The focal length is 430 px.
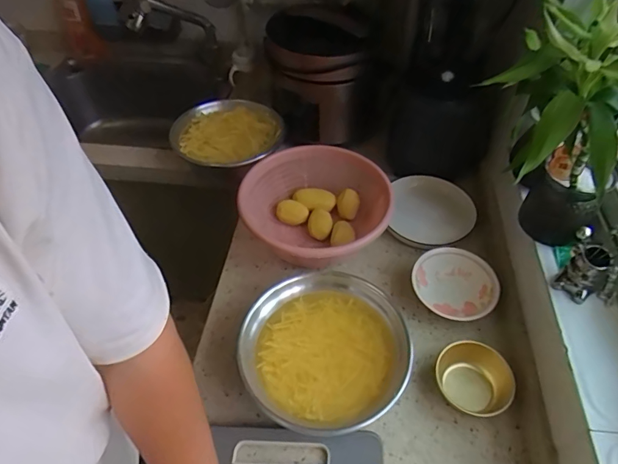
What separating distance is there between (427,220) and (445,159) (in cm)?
22.9

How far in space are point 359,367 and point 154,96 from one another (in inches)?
41.57

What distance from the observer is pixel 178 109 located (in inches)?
52.22

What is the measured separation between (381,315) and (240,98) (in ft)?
2.181

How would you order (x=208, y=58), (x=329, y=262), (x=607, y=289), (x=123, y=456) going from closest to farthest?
(x=123, y=456), (x=607, y=289), (x=329, y=262), (x=208, y=58)

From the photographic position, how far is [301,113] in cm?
99.0

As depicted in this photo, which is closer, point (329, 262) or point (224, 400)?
point (224, 400)

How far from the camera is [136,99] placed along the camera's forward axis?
132.7cm

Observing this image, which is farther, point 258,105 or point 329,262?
point 258,105

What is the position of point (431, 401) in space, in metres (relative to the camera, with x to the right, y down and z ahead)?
(0.193, 0.267, 0.668)

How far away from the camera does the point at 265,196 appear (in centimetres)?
90.9

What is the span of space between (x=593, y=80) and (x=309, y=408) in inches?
21.00

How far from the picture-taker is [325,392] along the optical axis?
0.627 metres

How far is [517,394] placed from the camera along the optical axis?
2.106 ft

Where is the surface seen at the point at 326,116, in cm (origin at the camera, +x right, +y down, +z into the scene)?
(4.3, -26.8, 100.4)

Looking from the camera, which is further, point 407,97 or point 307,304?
point 407,97

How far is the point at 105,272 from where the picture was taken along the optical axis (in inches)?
12.58

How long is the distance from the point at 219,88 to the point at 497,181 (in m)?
0.822

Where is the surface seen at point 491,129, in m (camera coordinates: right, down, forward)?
(0.390, -0.218, 0.899)

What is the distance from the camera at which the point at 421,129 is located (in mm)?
1041

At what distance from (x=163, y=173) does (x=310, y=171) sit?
370 mm

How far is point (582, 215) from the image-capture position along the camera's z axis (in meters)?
0.619

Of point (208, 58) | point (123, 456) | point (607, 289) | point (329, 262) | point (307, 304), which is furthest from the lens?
point (208, 58)
